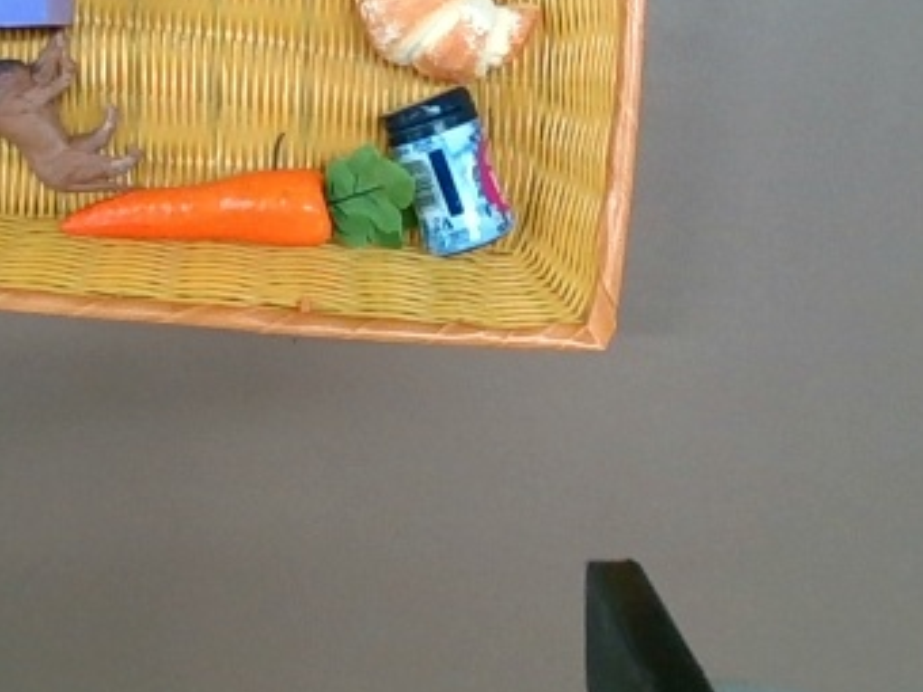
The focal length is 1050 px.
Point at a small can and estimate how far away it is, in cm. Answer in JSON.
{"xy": [451, 175], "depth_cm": 52.6}
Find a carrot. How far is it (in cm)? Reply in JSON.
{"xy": [204, 207], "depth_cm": 55.0}
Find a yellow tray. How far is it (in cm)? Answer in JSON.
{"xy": [631, 31], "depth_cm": 49.7}
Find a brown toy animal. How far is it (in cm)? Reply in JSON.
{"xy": [25, 112], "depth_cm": 54.1}
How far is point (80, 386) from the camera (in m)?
0.592
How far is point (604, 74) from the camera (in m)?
0.514
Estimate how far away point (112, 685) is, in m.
0.614
